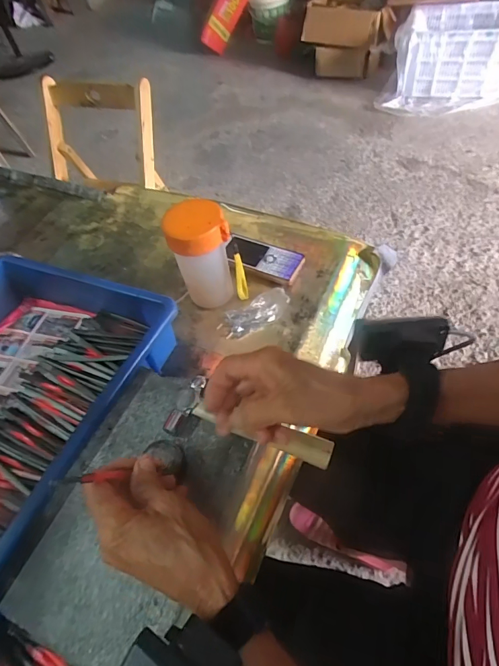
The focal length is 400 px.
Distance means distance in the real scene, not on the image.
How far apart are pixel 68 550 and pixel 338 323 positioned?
38.1cm

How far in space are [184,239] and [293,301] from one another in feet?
0.579

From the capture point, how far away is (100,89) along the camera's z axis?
40.35 inches

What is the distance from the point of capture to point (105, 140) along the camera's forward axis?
1.923m

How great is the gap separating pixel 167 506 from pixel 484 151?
178.4cm

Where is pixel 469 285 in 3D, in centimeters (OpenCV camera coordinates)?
(65.4, -14.1, 119.5)

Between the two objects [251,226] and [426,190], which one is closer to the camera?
[251,226]

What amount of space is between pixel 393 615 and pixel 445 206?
4.465ft

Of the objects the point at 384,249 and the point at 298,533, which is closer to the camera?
the point at 384,249

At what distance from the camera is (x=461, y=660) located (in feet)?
0.887

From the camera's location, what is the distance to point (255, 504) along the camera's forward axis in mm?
401

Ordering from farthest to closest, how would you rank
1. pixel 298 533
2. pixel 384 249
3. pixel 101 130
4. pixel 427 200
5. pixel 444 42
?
pixel 101 130
pixel 444 42
pixel 427 200
pixel 298 533
pixel 384 249

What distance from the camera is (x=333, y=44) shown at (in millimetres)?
2047

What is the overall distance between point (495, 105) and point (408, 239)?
88.1 centimetres

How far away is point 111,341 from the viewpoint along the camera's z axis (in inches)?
18.84

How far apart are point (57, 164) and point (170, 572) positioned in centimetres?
123.8

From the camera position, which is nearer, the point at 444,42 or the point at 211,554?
the point at 211,554

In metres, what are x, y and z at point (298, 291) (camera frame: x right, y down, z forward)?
(0.068, -0.057, 0.551)

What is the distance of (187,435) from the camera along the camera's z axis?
1.239ft

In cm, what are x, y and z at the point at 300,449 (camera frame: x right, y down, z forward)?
(4.3, 9.9, 34.1)

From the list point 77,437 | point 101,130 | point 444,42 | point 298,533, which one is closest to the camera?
point 77,437

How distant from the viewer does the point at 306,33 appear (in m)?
1.993

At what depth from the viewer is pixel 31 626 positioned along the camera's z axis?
29.9 cm
